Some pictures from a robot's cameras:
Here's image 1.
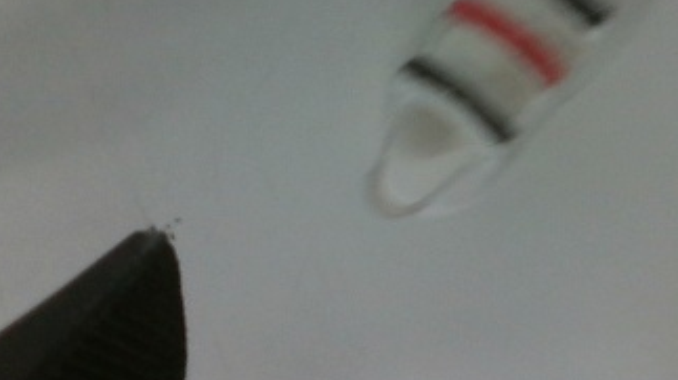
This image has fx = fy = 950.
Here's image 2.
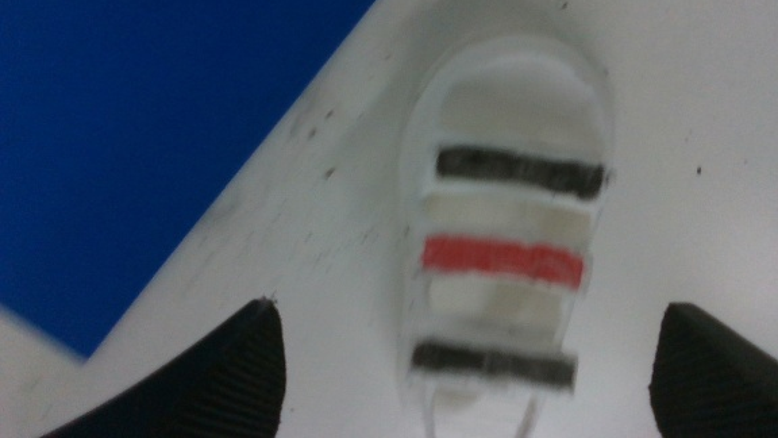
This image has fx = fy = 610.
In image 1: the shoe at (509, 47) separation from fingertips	15.1 cm
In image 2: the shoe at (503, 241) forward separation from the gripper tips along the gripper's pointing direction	3.4 cm
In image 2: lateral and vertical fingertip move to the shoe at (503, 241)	right by 1.0 cm / up by 0.9 cm
